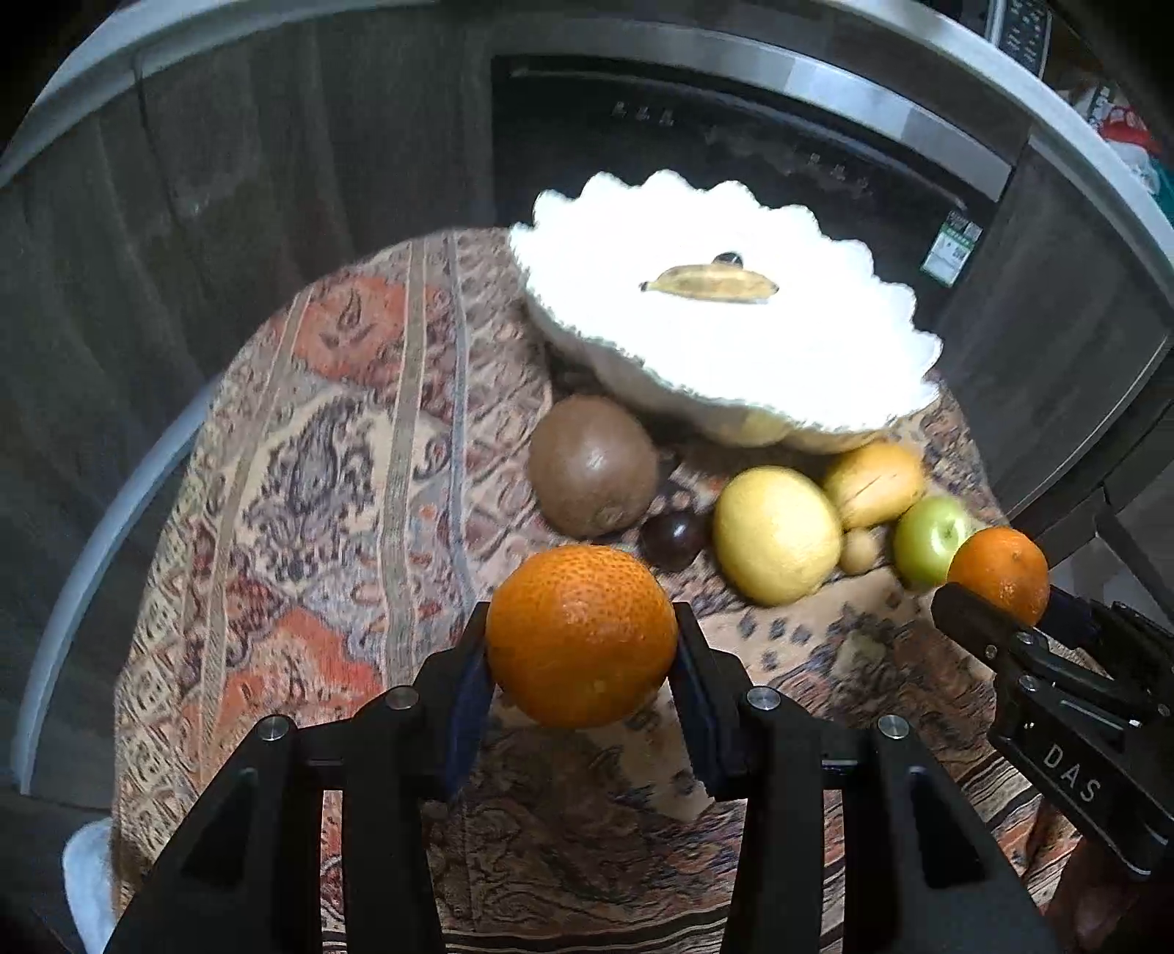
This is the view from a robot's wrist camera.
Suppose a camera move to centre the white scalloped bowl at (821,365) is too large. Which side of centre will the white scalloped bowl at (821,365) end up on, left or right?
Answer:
Left.
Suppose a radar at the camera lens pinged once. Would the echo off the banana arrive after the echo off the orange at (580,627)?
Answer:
Yes.
